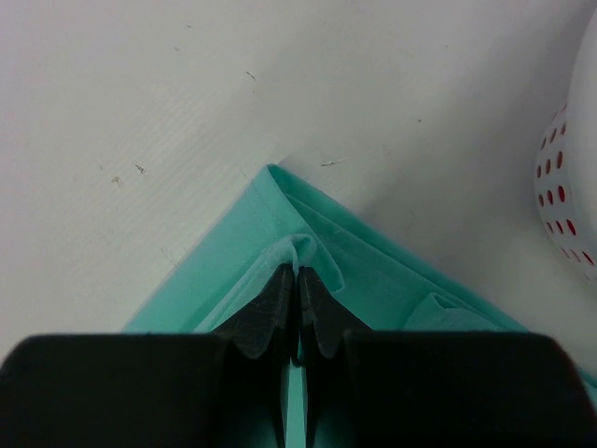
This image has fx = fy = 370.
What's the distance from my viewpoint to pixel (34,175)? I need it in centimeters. 21.5 centimeters
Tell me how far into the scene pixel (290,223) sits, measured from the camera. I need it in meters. 0.177 meters
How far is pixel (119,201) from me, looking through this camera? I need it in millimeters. 204 millimeters
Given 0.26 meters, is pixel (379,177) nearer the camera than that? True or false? True
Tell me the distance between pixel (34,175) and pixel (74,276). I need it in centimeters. 6.5 centimeters
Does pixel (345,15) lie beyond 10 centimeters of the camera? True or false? True
